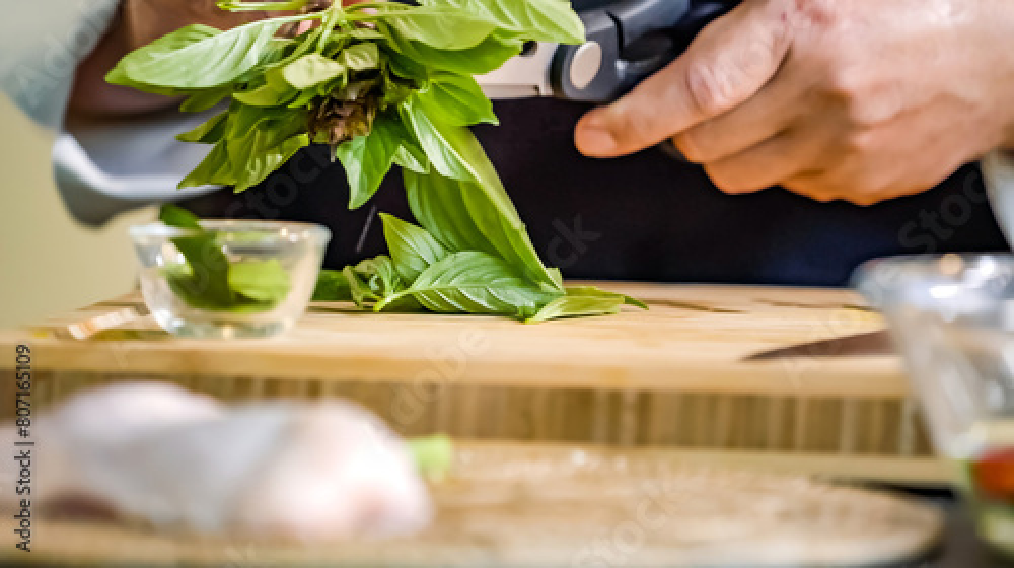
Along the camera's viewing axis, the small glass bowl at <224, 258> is 62.8 centimetres out.
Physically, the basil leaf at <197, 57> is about 6.7 centimetres in length.
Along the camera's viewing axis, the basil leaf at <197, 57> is 65.3 centimetres out.
